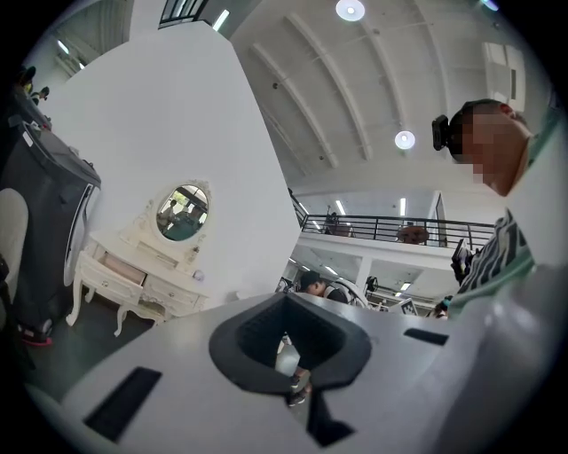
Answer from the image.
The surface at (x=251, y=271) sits 65.8 in from the camera.
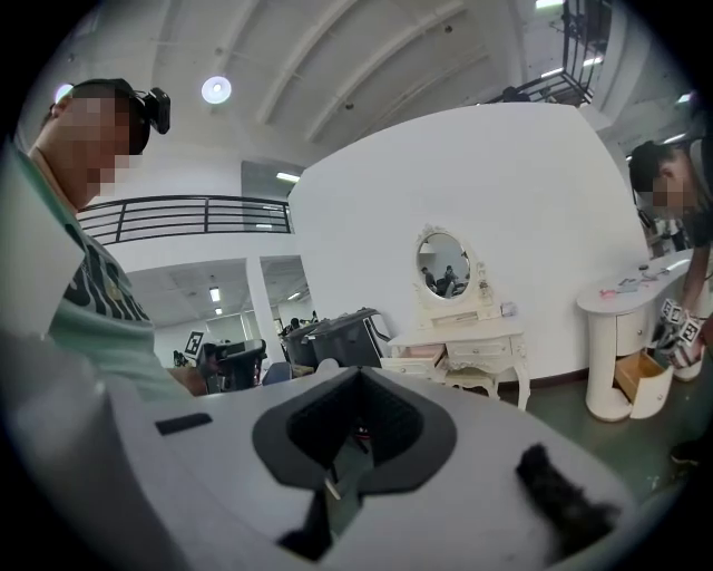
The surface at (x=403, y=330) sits 68.2 in from the camera.
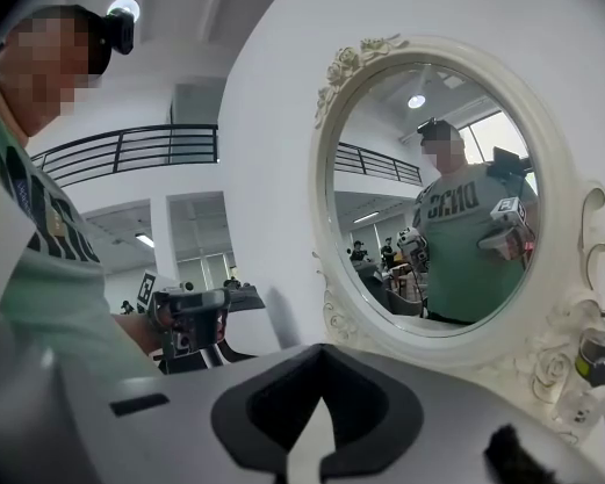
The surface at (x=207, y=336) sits 10.6 in from the camera.
